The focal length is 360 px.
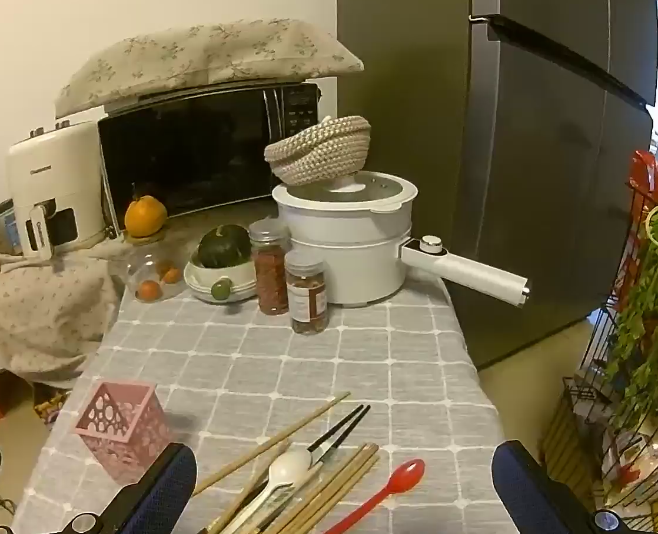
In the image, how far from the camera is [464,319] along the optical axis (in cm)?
73.1

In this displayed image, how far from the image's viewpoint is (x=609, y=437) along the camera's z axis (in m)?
0.353

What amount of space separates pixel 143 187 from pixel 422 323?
1.895ft

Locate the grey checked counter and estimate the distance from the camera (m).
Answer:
(402, 353), 0.486 m

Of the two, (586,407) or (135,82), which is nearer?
(586,407)

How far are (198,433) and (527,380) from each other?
0.829 meters

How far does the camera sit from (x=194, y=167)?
2.206ft

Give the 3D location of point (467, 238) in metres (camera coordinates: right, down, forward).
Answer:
(0.259, -0.061, 0.652)

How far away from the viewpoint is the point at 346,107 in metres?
0.990

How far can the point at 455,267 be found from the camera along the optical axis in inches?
19.77

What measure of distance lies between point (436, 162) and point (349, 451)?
1.883 ft

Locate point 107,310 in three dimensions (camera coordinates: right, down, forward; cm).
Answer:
(-48.5, 7.2, 68.7)

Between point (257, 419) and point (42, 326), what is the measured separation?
0.601 metres

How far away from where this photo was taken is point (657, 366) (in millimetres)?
247

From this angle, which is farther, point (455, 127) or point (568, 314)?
point (568, 314)

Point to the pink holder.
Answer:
[122,429]

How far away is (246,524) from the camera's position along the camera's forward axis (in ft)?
0.863

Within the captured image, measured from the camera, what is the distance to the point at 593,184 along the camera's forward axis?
0.726m

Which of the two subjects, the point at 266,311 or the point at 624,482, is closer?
the point at 624,482
